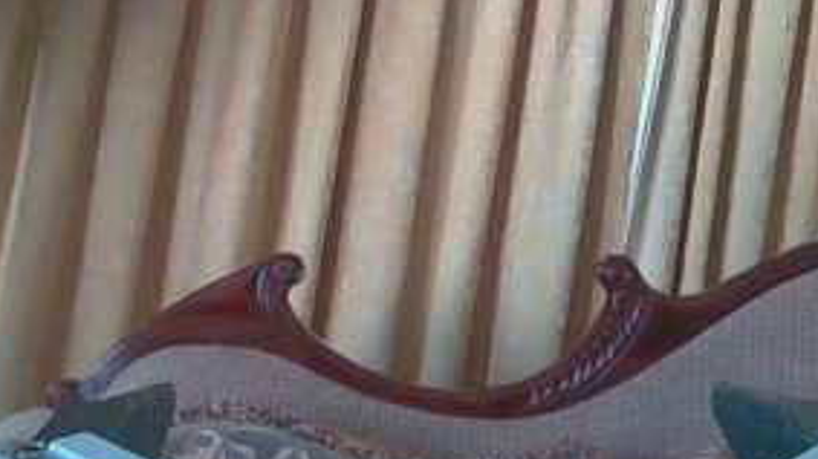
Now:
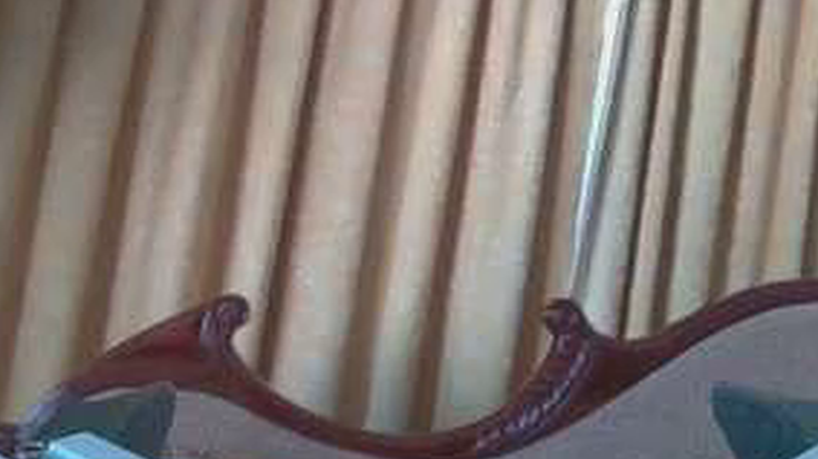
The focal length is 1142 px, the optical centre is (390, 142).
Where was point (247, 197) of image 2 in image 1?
[299, 155]
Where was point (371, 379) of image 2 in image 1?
[425, 334]
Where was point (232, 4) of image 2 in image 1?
out of view
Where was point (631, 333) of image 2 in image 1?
[686, 288]
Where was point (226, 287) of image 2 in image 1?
[280, 244]
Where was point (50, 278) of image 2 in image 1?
[108, 236]
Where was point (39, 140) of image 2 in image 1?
[94, 100]
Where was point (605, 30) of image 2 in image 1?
out of view
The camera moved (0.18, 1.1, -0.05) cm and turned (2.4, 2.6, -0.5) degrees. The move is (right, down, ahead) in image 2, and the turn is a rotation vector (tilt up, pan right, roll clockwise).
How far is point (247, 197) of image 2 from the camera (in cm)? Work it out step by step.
Match in image 1: (299, 155)
Lens distortion: small
Without the rotation = (299, 155) rotated by (-2.4, -2.6, 0.5) degrees = (246, 202)
Shift in y = 202 − 197 = 5 px, too small to triangulate
Estimated depth ≈ 242.5 cm
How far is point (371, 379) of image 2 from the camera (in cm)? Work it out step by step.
Match in image 1: (425, 334)
Lens distortion: small
Without the rotation = (425, 334) rotated by (-2.4, -2.6, 0.5) degrees = (371, 384)
Shift in y = 384 − 379 = 5 px, too small to triangulate
Estimated depth ≈ 243.1 cm
